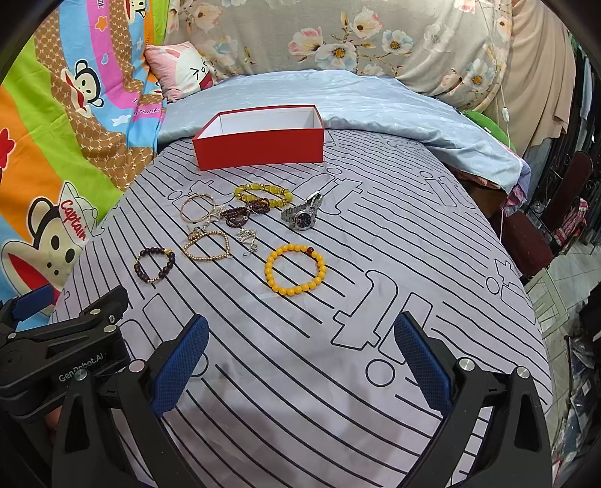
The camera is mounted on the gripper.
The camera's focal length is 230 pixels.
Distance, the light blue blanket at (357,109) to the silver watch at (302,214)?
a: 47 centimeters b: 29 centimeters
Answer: a
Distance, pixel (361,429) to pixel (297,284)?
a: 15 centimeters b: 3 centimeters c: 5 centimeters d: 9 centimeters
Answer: a
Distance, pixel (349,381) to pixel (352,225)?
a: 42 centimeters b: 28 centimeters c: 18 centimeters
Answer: c
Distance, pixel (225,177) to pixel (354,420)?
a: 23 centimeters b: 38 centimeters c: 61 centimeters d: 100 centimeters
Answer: b
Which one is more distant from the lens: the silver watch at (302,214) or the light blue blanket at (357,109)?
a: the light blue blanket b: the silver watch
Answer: a
